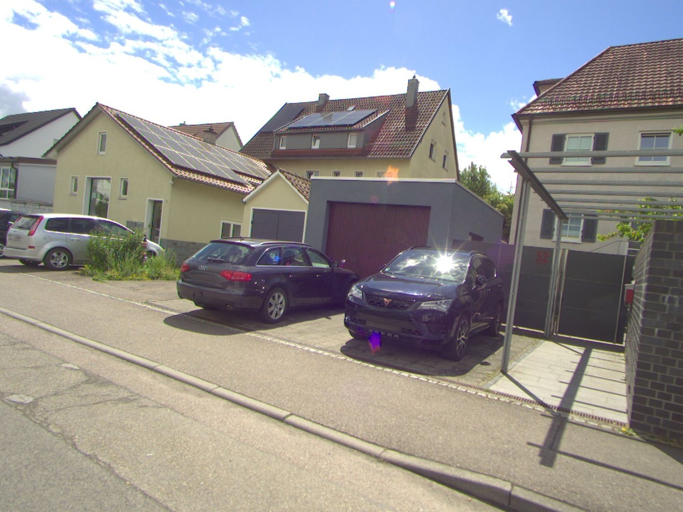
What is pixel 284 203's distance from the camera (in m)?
14.0

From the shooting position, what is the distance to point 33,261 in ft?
38.7

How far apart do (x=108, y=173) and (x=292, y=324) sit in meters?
15.9

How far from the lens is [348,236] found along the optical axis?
1223cm

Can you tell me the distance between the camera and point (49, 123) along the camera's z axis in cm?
4232

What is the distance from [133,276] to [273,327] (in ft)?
21.2

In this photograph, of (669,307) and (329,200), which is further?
(329,200)

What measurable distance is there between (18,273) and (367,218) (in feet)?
29.8

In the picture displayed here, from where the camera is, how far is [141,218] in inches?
711

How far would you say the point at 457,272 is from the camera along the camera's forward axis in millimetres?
7770

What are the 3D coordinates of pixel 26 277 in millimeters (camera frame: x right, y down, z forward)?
(-7700, 512, 10812)

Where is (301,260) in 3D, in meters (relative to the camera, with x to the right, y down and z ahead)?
(-0.89, 0.10, 9.50)

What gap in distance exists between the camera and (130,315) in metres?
7.45

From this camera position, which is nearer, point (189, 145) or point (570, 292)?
point (570, 292)

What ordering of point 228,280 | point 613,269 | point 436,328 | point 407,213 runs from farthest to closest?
point 407,213 > point 613,269 > point 228,280 > point 436,328

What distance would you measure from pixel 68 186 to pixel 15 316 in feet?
55.3

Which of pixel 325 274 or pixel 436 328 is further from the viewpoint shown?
pixel 325 274

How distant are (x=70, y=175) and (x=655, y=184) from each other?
23569 millimetres

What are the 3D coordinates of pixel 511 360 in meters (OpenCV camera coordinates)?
(2.34, 1.38, 5.62)

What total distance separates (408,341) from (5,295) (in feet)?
26.3

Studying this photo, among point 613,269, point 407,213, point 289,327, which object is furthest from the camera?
point 407,213

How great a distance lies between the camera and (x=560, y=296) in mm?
9203

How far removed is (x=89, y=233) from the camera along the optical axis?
12.1 metres
